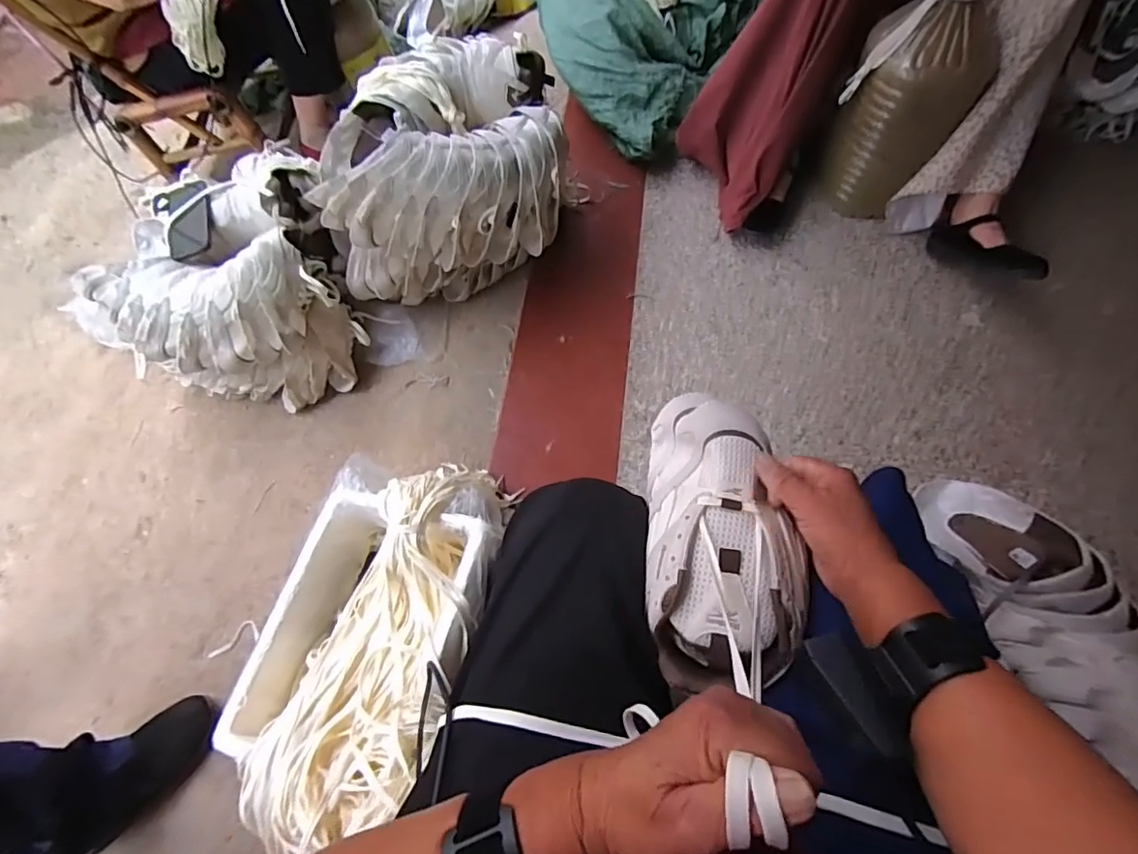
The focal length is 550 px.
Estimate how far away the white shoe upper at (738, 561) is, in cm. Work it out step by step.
Edges: (693, 392), (691, 694)
Actual span ≈ 24.2 cm
Span in the image = √((693 − 691)² + (694 − 392)²) = 302 px
Distance from the camera = focal length × actual span ÷ span in the image = 550 × 24.2 ÷ 302 = 44.1 cm
